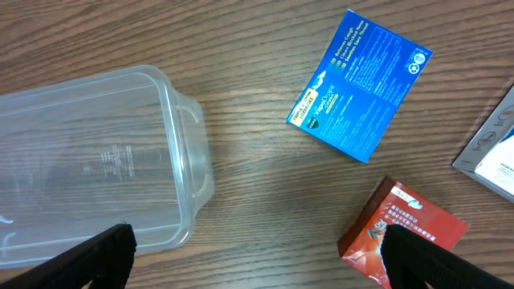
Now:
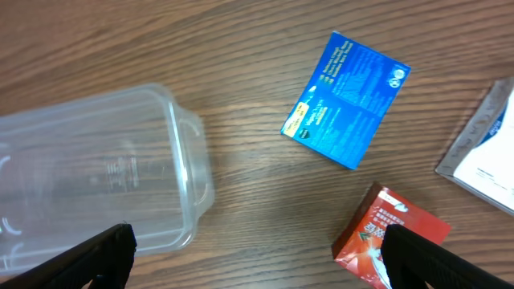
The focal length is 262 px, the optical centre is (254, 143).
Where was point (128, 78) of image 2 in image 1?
[122, 59]
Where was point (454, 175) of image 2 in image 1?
[476, 171]
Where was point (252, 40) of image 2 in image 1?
[257, 19]
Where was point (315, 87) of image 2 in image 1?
[325, 72]
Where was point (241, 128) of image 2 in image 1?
[243, 115]
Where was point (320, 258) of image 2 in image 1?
[325, 254]
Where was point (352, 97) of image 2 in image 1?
[366, 84]
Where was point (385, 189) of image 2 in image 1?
[399, 185]
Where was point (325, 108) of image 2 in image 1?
[336, 96]
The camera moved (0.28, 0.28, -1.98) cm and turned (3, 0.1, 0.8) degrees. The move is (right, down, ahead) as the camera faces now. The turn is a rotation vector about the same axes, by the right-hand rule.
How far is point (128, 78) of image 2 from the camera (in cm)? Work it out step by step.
Same point in image 1: (122, 59)
Lens distortion: small
Corrected for the turn = (122, 59) rotated by (-3, -0.1, -0.8) degrees = (122, 76)
Disparity in x = 122 - 128 = -6 px, too small to triangulate
Depth by eye ≈ 31.8 cm
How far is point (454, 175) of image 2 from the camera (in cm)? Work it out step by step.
Same point in image 1: (476, 171)
Lens distortion: small
Corrected for the turn = (476, 171) rotated by (-3, -0.1, -0.8) degrees = (477, 182)
Disparity in x = 477 - 454 = 23 px
Pixels from centre = 477 - 254 = 223 px
Depth = (focal length * move right - pixels from centre * move ahead) / disparity = (262 * 0.28 - 223 * (-1.98)) / 23 = (73.36 - (-441.54)) / 23 = 514.9 / 23 = 22.4 cm
